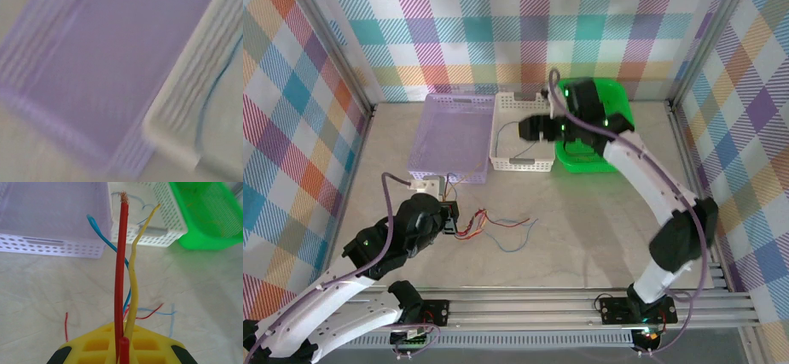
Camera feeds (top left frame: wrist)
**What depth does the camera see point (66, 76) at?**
Approximately 50.9 centimetres.

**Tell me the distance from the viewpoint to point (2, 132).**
Approximately 53.0 centimetres.

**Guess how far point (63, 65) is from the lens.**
Approximately 52.0 centimetres.

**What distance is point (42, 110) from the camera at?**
Approximately 50.0 centimetres.

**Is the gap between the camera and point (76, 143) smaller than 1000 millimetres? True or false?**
True.

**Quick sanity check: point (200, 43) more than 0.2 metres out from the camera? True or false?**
True.

